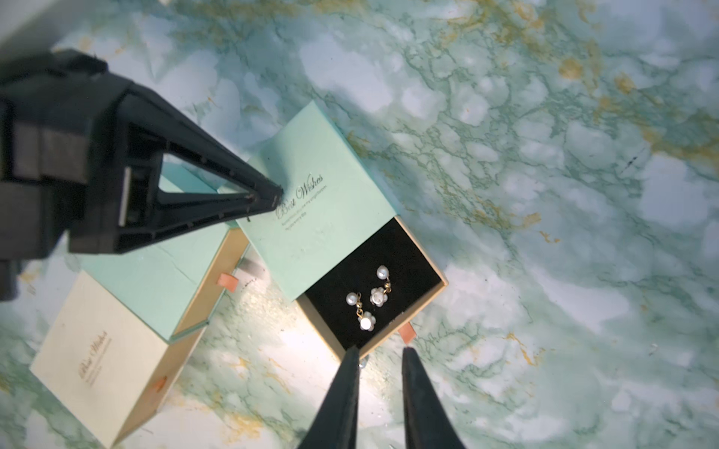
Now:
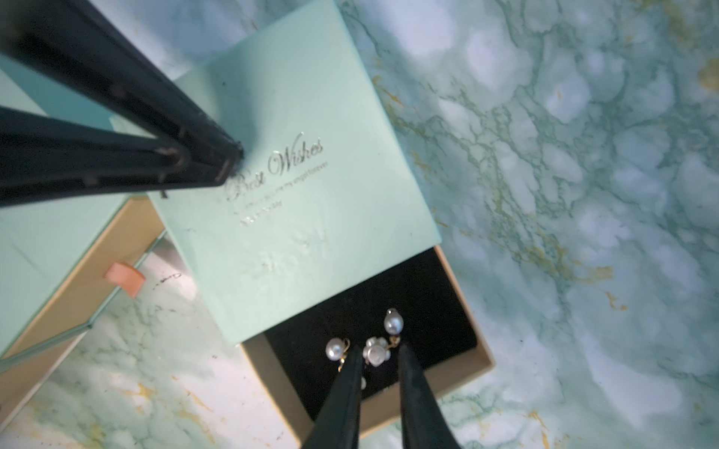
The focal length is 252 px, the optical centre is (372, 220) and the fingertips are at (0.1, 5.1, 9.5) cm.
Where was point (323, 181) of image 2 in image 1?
[326, 196]
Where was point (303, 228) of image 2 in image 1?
[319, 224]
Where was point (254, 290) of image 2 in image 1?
[298, 265]
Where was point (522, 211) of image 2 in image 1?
[462, 189]
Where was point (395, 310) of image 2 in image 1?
[383, 266]
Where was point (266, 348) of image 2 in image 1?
[309, 304]
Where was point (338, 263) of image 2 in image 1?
[341, 240]
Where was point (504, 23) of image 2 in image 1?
[422, 78]
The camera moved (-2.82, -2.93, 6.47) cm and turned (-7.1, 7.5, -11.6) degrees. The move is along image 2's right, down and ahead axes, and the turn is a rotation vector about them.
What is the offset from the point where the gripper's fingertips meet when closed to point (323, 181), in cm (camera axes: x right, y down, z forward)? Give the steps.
In image 1: (326, 196)
Lens distortion: small
With the camera's turn undone = (326, 196) rotated by (7.1, -7.5, 11.6) degrees = (299, 150)
Parallax in y = 150 - 181 = -31 px
Pixels from centre = 150 - 220 = -70 px
Depth = (focal length × move down - pixels from centre × move ahead) / parallax = (252 × (-2.93) - (-70) × 6.47) / (-31) = (-738.36 - (-452.9)) / (-31) = -285.46 / (-31) = 9.2 cm
Right of the camera = (x - centre x) × depth / focal length = (323 - 372) × 9.2 / 252 = -1.8 cm
Down from the camera = (y - centre y) × depth / focal length = (181 - 220) × 9.2 / 252 = -1.4 cm
Offset = (right, down, depth) - fingertips = (-1.8, -1.4, 9.2) - (0.1, 5.1, 9.5) = (-1.9, -6.5, -0.3) cm
Would closing now pinch that exact spot? no
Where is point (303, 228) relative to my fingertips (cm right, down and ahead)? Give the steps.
In image 1: (319, 224)
Lens distortion: small
With the camera's turn undone = (319, 224) rotated by (7.1, -7.5, 11.6) degrees = (286, 178)
Parallax in y = 178 - 228 = -50 px
Pixels from centre = 178 - 220 = -42 px
Depth = (focal length × move down - pixels from centre × move ahead) / parallax = (252 × (-2.93) - (-42) × 6.47) / (-50) = (-738.36 - (-271.74)) / (-50) = -466.62 / (-50) = 9.3 cm
Right of the camera = (x - centre x) × depth / focal length = (303 - 372) × 9.3 / 252 = -2.5 cm
Down from the camera = (y - centre y) × depth / focal length = (228 - 220) × 9.3 / 252 = 0.3 cm
Offset = (right, down, depth) - fingertips = (-2.5, 0.3, 9.3) - (0.1, 5.1, 9.5) = (-2.6, -4.8, -0.2) cm
Would closing now pinch that exact spot? no
